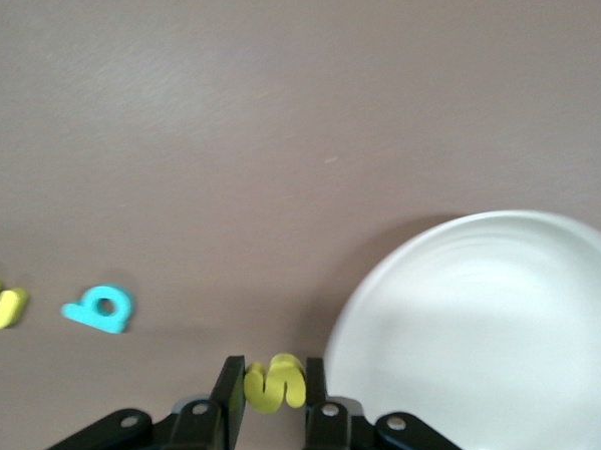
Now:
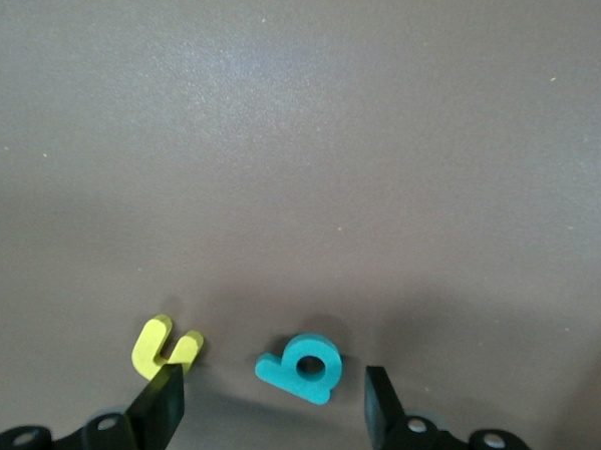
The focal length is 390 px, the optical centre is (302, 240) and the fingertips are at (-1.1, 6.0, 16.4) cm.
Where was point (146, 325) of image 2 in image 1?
out of view
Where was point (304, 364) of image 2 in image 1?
[101, 305]
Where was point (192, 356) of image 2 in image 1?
[15, 305]
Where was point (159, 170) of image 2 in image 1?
out of view
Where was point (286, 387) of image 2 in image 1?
[87, 322]
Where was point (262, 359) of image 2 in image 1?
[69, 303]
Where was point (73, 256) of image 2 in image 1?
out of view
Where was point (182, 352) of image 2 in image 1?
[6, 303]
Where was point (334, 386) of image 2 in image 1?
[124, 319]
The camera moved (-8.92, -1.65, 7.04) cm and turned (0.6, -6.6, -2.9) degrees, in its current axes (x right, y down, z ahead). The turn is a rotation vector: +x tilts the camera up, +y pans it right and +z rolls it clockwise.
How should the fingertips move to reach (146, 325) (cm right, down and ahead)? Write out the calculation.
In image 1: out of view, so can't triangulate
Estimated depth ≈ 15.3 cm
Right of the camera = (x - centre x) * depth / focal length = (146 - 302) * 15.3 / 390 = -6.1 cm
Down from the camera = (y - centre y) * depth / focal length = (325 - 240) * 15.3 / 390 = 3.3 cm
Offset = (right, down, depth) - fingertips = (-6.1, 3.3, 15.3) - (-1.1, 6.0, 16.4) = (-5.0, -2.7, -1.1) cm
Between the fingers? no
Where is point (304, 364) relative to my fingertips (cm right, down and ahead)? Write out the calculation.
In image 1: (101, 305)
Lens distortion: small
With the camera's turn undone = (101, 305) rotated by (-0.6, 6.6, 2.9) degrees = (152, 297)
Parallax in x = 152 - 304 = -152 px
Pixels from centre = 152 - 302 = -150 px
Depth = (focal length * move right - pixels from centre * move ahead) / parallax = (390 * (-8.92) - (-150) * 7.04) / (-152) = (-3478.8 - (-1056)) / (-152) = -2422.8 / (-152) = 15.9 cm
Right of the camera = (x - centre x) * depth / focal length = (304 - 302) * 15.9 / 390 = 0.1 cm
Down from the camera = (y - centre y) * depth / focal length = (364 - 240) * 15.9 / 390 = 5.1 cm
Offset = (right, down, depth) - fingertips = (0.1, 5.1, 15.9) - (-1.1, 6.0, 16.4) = (1.2, -0.9, -0.5) cm
Between the fingers? yes
